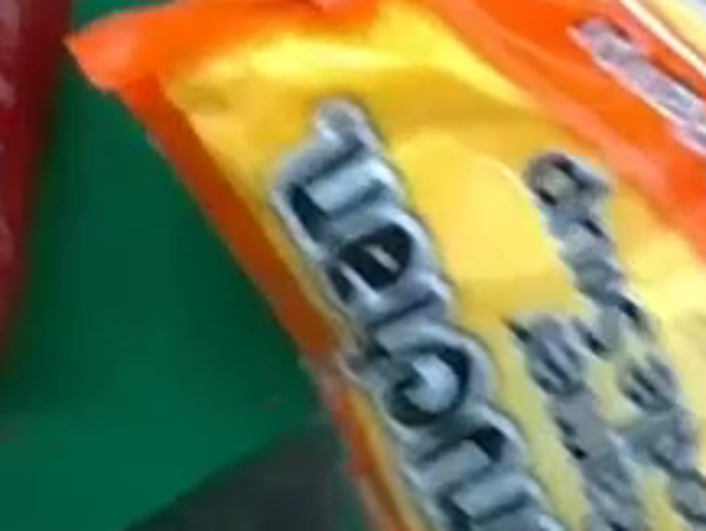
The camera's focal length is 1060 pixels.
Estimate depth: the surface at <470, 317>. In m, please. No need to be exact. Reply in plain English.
Around 0.13 metres.
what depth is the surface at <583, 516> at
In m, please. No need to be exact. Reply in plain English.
It's 0.13 metres away.
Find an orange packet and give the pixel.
<636, 333>
